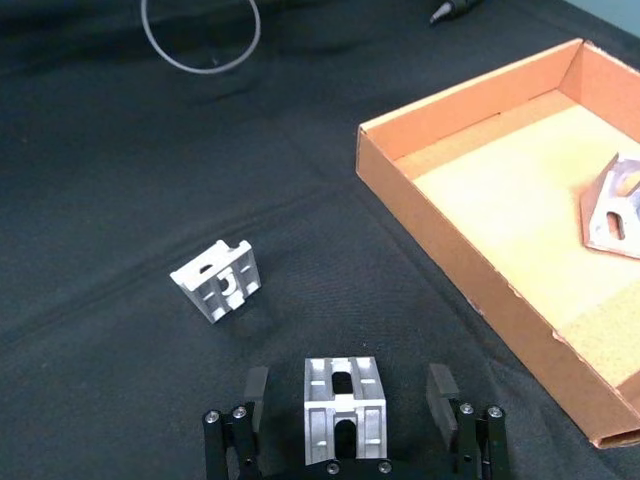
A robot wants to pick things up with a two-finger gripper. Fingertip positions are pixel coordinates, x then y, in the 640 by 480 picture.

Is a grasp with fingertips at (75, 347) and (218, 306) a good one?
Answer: No

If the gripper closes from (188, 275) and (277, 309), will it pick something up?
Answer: No

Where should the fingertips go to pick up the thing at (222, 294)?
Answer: [[172, 335], [280, 254]]

